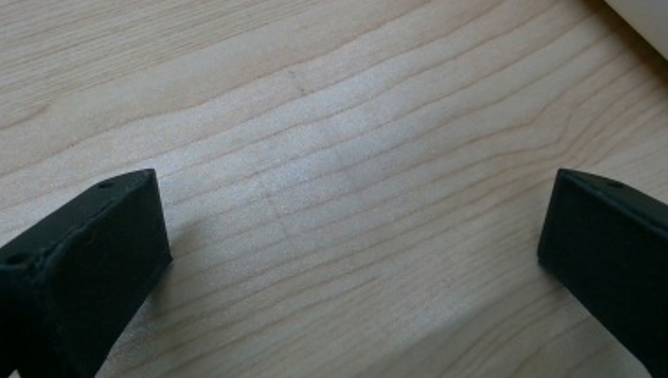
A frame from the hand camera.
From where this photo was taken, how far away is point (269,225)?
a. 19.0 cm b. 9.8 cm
b. 9.8 cm
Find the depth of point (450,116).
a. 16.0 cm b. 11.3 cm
b. 11.3 cm
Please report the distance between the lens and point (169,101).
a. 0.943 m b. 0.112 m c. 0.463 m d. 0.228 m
b. 0.112 m
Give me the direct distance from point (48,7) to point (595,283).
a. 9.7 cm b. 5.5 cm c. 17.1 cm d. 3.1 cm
c. 17.1 cm
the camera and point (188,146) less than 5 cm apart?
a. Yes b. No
b. No
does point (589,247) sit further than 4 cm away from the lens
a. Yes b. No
a. Yes
